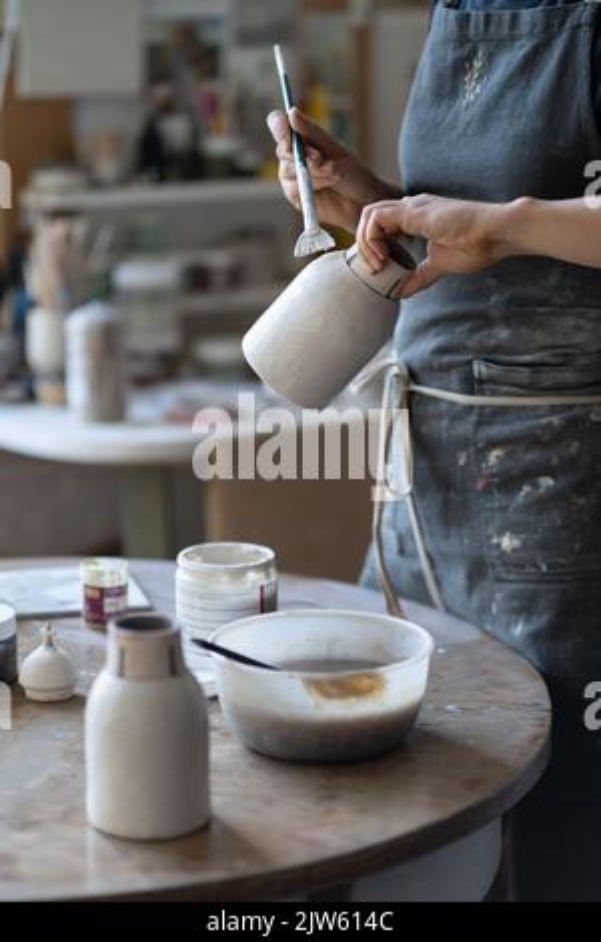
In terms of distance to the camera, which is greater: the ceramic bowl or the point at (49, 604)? It's the point at (49, 604).
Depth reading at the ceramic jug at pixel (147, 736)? The ceramic jug at pixel (147, 736) sits about 1.88 m away.
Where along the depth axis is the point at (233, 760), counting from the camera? 2.05 m or so.
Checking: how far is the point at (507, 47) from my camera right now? Close to 2.38 m.
